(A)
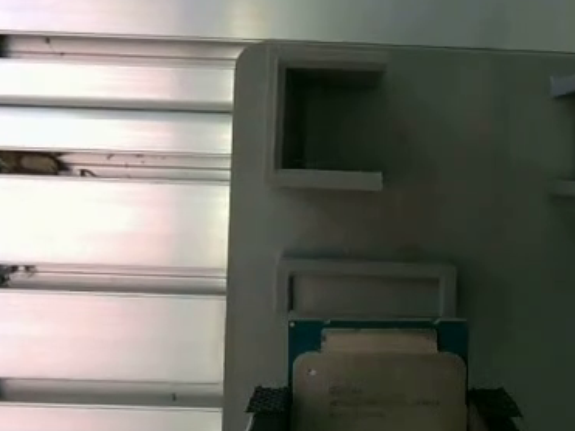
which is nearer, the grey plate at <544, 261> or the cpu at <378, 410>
cpu
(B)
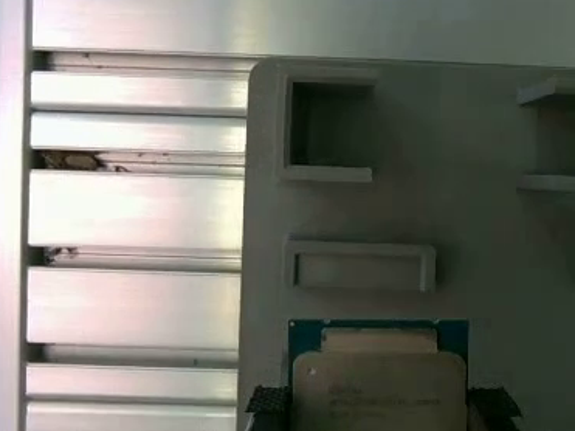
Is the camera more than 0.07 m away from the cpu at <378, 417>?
yes
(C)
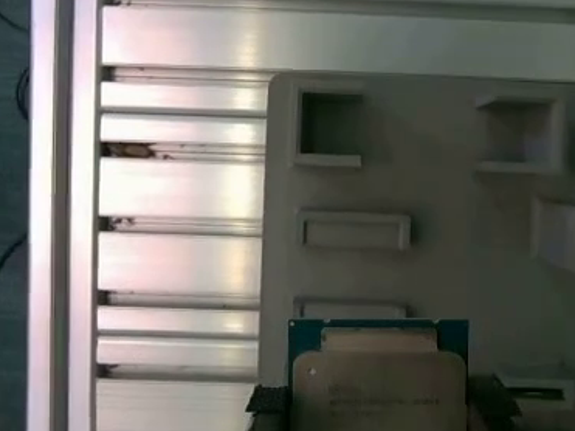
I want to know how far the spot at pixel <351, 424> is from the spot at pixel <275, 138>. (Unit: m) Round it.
0.19
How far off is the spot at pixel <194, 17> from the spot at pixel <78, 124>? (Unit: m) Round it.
0.08
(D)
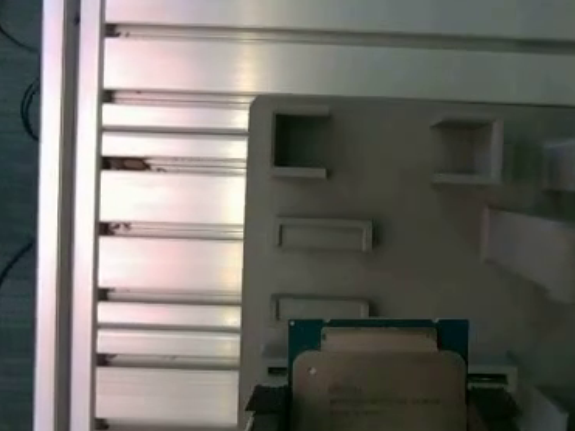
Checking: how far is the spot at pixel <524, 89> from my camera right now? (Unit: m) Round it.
0.35
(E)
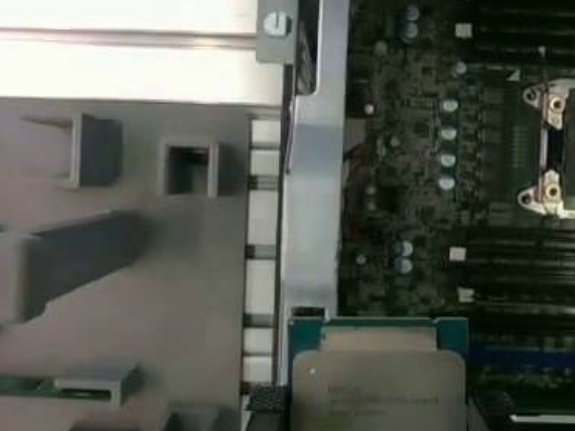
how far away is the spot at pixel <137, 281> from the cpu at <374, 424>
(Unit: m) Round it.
0.24
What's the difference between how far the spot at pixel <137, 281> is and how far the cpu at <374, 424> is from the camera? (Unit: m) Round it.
0.21
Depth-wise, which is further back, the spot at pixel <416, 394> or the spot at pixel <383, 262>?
spot at pixel <383, 262>
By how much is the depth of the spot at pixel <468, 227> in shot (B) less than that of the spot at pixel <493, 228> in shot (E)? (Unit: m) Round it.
0.09
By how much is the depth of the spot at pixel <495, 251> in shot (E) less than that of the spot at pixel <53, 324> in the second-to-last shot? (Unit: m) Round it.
0.06
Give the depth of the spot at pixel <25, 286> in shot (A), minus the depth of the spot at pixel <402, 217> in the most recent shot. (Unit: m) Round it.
-0.11
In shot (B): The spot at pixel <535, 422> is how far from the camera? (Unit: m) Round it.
0.25
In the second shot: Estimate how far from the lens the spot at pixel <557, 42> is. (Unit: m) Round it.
0.24
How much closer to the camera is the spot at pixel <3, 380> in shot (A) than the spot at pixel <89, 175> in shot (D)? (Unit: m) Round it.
0.15
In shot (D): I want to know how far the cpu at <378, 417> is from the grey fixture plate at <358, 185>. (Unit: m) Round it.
0.23
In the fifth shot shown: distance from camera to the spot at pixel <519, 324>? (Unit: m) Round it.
0.33
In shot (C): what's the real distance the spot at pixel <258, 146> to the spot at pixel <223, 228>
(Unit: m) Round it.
0.05
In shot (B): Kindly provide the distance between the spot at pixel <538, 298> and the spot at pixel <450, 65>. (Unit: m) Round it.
0.10
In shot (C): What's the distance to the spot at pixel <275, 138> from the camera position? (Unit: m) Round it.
0.32
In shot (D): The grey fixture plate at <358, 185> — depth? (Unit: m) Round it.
0.36
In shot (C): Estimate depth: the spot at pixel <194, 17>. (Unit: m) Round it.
0.32
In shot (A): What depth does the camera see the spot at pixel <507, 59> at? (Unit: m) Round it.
0.20
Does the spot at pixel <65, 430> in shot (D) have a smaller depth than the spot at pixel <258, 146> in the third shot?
no
